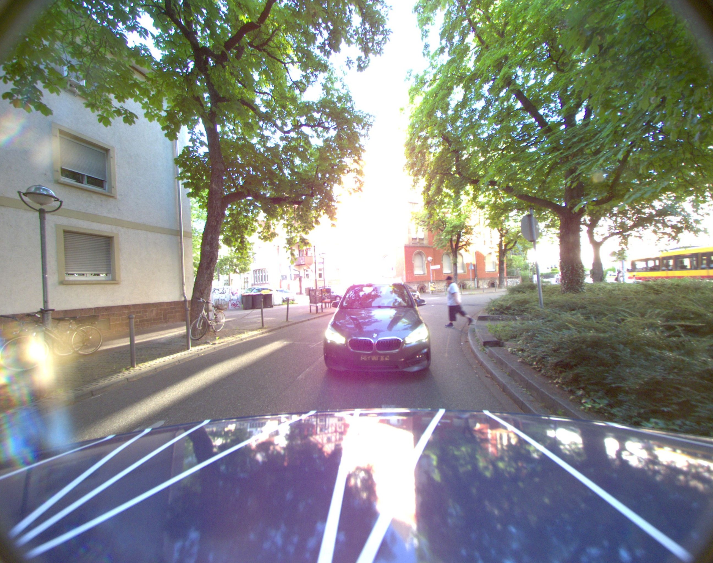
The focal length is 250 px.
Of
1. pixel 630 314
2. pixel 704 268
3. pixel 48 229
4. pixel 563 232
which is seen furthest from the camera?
pixel 704 268

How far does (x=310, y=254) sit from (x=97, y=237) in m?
37.0

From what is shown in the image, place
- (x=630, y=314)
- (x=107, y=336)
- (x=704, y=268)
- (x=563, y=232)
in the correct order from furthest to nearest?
(x=704, y=268), (x=563, y=232), (x=107, y=336), (x=630, y=314)

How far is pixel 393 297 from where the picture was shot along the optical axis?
5812 mm

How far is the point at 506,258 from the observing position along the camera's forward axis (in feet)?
105

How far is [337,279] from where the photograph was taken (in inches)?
1800

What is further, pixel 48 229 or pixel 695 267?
pixel 695 267

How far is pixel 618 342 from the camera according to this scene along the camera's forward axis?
2.87 meters

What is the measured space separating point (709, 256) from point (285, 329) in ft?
117

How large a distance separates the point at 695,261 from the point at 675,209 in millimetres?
17698

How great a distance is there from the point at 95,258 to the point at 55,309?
1908 millimetres

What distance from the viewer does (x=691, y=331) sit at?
2.86 meters

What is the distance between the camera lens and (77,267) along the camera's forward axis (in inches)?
312

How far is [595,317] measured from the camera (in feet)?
12.9

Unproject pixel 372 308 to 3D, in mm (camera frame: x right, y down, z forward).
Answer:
(321, 554, 5736)

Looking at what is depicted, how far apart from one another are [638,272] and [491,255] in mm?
16351

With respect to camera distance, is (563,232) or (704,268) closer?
(563,232)

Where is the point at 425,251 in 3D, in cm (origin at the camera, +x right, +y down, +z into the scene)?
(751, -360, 2798)

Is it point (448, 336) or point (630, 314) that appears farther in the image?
point (448, 336)

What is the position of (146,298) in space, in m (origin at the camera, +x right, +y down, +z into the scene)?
(-8.13, 0.54, 9.61)

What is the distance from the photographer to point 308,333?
8717 millimetres

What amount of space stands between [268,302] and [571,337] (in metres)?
17.3

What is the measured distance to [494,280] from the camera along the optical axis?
31.6 m
